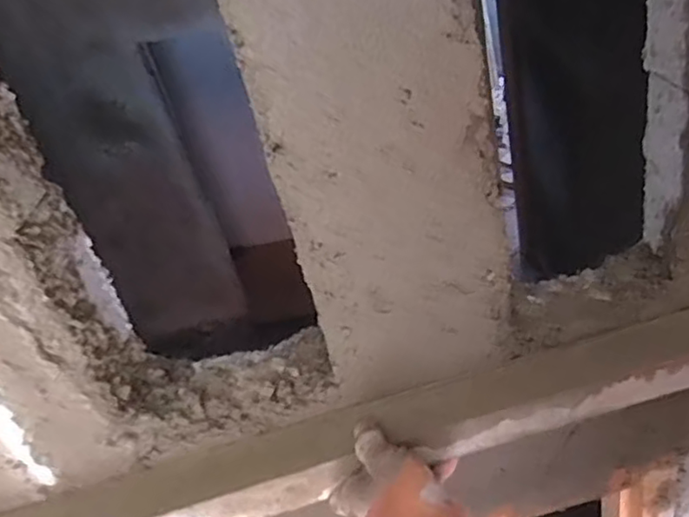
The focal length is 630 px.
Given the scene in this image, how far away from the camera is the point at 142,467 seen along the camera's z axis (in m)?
0.574

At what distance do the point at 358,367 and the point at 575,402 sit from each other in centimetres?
18.4

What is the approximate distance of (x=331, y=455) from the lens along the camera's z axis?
0.517m

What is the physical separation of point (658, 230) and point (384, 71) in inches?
12.56

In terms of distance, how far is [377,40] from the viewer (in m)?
0.402

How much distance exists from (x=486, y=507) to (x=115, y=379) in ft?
1.231

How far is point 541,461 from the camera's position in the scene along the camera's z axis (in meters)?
0.628

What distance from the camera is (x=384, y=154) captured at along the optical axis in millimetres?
441

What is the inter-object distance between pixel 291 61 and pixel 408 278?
0.183 m

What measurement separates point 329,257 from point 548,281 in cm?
24.3

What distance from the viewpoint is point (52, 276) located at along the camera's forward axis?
0.519 meters

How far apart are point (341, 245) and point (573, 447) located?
1.129ft

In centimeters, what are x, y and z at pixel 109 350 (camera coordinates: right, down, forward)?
(-18.0, 7.4, 56.6)

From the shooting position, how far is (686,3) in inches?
16.52

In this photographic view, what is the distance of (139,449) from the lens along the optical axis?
569mm

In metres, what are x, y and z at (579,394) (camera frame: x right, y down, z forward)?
(0.196, 0.114, 0.500)

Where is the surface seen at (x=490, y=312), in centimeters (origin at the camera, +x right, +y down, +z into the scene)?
(12.4, 4.6, 52.0)

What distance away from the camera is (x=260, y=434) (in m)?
0.566
